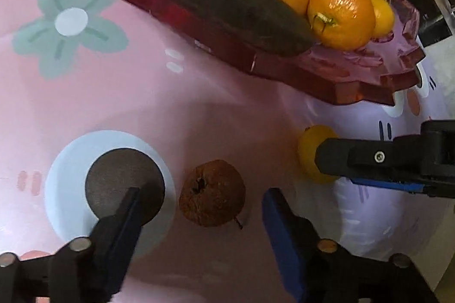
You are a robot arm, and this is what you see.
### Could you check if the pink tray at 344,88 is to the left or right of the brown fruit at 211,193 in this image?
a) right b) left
a

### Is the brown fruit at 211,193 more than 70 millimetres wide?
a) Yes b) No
b

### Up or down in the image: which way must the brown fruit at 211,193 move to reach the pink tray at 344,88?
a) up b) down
a

